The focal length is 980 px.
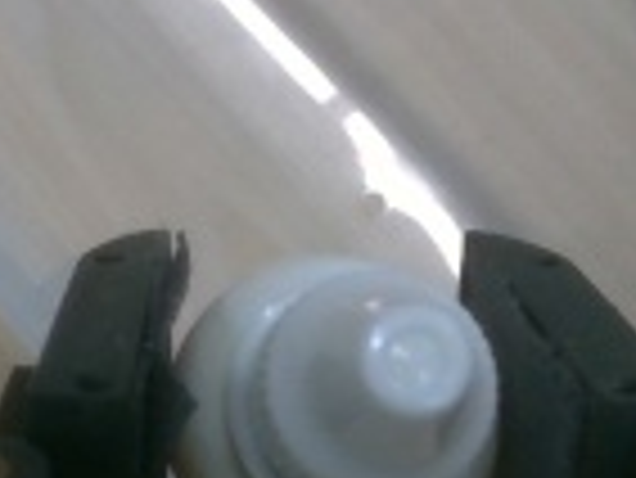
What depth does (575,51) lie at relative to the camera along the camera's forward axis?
265 millimetres

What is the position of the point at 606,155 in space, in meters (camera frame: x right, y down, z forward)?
(0.074, -0.022, 0.262)

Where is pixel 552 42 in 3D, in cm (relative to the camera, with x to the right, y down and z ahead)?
(6.1, -5.2, 26.5)

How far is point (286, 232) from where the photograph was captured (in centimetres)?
25.2

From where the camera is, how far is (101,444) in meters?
0.07

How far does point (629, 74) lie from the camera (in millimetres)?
266

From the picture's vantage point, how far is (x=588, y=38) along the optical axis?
266 millimetres

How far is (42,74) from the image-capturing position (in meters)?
0.25

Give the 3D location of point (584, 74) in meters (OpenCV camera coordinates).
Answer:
(0.069, -0.043, 0.265)

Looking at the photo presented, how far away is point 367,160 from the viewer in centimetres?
25.7

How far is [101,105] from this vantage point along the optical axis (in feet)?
0.83

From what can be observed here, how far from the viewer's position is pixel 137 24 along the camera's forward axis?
0.26 meters
